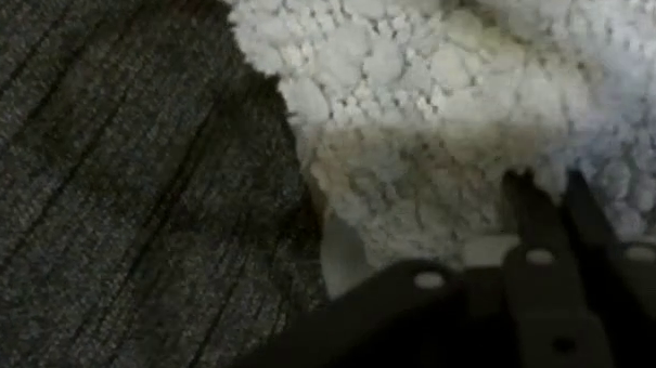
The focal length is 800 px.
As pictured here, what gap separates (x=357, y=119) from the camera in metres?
0.165

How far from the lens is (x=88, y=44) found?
0.245 meters

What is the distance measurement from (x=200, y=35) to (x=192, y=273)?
0.260ft

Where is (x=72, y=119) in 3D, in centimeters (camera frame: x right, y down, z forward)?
(-7.3, -1.9, 23.6)

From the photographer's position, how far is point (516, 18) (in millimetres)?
163

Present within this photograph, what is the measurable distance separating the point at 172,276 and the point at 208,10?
91mm

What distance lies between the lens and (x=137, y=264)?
232mm

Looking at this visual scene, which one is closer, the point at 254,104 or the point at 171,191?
the point at 171,191

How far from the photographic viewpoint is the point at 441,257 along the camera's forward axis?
0.552 ft

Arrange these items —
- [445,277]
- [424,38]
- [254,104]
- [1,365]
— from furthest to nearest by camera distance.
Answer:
[254,104] → [1,365] → [424,38] → [445,277]

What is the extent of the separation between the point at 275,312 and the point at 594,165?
0.388 ft

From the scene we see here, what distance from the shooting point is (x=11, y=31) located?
238mm

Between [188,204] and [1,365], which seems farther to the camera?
[188,204]

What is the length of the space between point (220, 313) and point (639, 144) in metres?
0.130

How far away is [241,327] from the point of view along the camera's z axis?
24.0 cm

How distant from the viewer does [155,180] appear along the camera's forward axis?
24.1 centimetres

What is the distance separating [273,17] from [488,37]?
0.148 feet

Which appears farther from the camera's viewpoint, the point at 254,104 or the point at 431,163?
the point at 254,104

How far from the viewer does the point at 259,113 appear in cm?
26.6

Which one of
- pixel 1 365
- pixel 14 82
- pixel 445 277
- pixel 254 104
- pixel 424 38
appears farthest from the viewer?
pixel 254 104

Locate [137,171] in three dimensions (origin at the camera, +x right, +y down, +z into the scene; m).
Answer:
(-0.055, -0.004, 0.239)

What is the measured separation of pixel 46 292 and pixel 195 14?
0.330 ft

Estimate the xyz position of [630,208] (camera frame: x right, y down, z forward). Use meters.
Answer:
(0.065, 0.005, 0.167)
